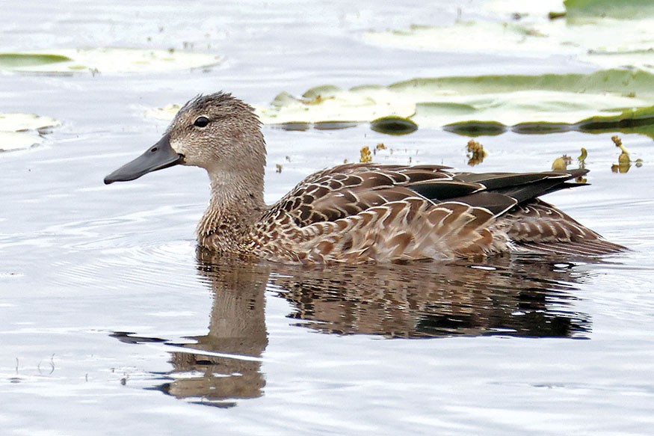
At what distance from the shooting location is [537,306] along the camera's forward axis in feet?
30.2

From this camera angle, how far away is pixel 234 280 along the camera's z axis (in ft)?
33.6

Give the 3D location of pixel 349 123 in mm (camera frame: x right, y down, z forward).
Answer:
(255, -1071, 14984)

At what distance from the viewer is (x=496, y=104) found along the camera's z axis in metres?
14.6

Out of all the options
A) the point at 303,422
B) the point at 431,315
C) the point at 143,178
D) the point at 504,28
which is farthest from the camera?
the point at 504,28

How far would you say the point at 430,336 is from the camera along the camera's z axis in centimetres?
843

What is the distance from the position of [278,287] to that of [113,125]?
5330 mm

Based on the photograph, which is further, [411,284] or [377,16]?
[377,16]

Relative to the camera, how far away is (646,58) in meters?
16.6

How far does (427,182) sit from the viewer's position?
1079 centimetres

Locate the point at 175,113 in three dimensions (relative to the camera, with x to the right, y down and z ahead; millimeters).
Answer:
(-1653, -1140, 14359)

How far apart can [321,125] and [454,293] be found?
561 centimetres

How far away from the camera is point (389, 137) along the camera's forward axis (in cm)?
1438

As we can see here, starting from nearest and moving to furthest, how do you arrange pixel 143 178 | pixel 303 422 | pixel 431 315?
pixel 303 422 < pixel 431 315 < pixel 143 178

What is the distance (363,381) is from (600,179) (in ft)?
19.2

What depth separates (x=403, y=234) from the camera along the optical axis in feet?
34.9

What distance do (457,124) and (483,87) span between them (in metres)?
1.14

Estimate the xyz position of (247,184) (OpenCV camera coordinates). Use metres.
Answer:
(-0.71, -0.30, 11.64)

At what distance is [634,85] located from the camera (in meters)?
15.2

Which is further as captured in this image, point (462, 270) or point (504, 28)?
point (504, 28)

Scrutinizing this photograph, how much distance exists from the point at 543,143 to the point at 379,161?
1.95 meters

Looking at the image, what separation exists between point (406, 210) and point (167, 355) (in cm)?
316
